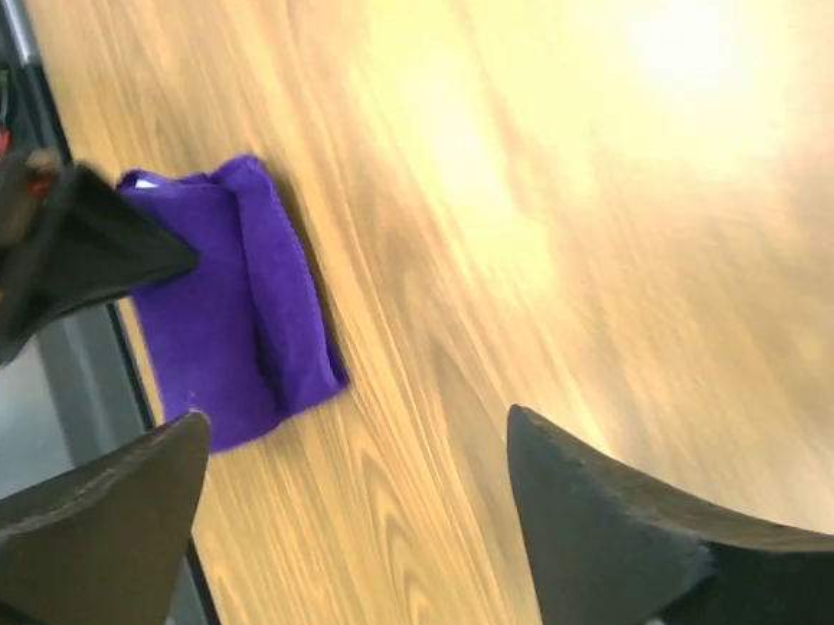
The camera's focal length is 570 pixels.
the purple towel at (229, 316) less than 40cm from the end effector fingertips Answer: Yes
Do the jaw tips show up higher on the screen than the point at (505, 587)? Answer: Yes
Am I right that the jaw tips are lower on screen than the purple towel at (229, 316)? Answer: Yes
